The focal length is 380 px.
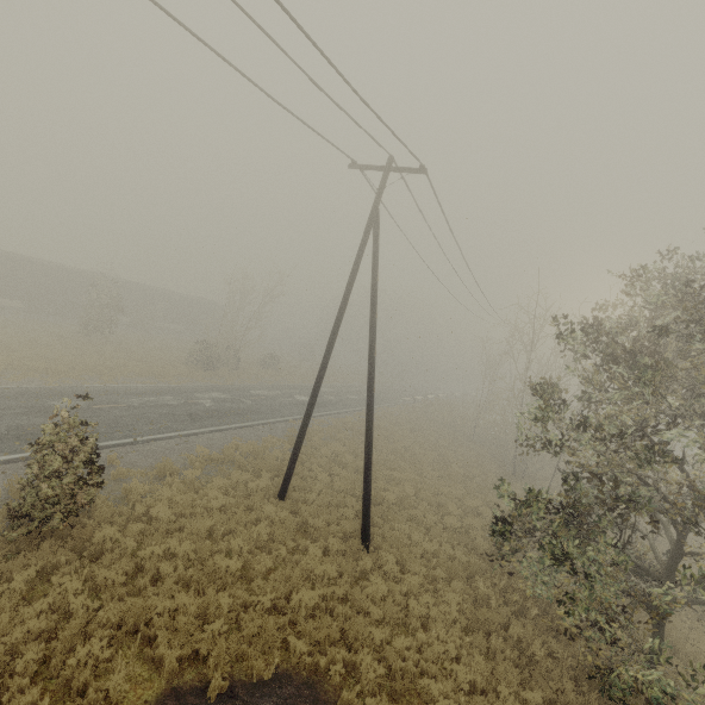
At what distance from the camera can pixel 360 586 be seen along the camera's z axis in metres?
10.5

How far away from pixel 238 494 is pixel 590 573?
10.4 metres

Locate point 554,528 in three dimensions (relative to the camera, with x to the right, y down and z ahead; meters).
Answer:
(4.13, 3.61, 7.78)

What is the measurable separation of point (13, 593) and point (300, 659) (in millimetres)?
5618

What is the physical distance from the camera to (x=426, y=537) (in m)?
13.2

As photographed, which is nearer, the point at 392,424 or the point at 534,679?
the point at 534,679

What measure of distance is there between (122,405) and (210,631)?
1374 cm

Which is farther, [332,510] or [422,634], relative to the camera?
[332,510]

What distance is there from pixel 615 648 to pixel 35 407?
65.6 ft

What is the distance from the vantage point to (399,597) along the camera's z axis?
9.93 m

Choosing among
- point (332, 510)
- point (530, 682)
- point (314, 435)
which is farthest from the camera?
point (314, 435)

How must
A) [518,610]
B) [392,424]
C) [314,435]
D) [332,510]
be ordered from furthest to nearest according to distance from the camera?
[392,424]
[314,435]
[332,510]
[518,610]

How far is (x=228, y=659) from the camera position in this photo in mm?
6899

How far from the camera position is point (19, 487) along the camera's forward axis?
28.7ft

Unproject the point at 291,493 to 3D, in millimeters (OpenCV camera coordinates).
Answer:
(-2273, 5264, 14066)

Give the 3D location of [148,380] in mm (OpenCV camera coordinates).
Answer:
(-13079, 1849, 24310)

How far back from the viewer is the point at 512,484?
73.5 feet

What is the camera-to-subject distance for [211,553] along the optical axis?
395 inches

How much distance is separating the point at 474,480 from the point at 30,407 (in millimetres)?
21100

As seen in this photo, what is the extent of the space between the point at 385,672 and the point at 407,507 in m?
7.83

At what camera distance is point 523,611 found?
10.9 metres

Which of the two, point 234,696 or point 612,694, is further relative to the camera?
point 612,694
